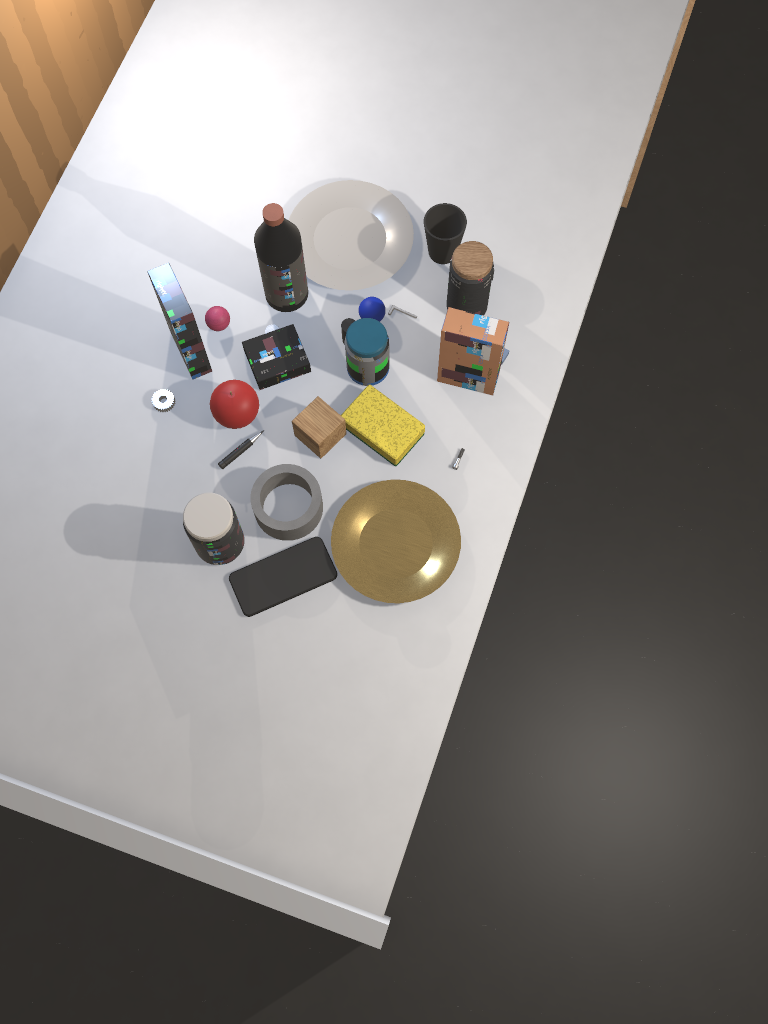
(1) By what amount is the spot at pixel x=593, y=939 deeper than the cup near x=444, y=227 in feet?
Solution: 1.1 feet
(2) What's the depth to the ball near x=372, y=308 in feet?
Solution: 5.8 feet
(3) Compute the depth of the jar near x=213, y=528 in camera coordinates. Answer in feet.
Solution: 5.1 feet
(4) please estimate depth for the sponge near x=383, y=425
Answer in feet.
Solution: 5.6 feet
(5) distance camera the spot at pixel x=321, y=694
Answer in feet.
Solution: 5.3 feet
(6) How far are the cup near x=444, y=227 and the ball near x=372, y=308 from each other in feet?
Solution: 0.6 feet
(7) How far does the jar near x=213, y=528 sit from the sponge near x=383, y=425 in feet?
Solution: 1.0 feet
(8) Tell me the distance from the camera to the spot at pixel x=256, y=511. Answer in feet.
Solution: 5.4 feet
